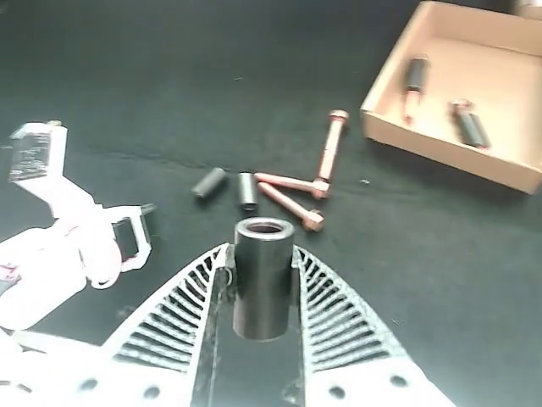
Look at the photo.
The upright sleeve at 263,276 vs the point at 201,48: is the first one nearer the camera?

Yes

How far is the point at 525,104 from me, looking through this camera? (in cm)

36.2 centimetres from the camera.

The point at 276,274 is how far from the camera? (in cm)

It's 12.6 centimetres away.

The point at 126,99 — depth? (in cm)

Its depth is about 49.2 centimetres.

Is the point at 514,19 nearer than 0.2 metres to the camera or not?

No

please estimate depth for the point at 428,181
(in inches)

The depth is 13.8 inches.

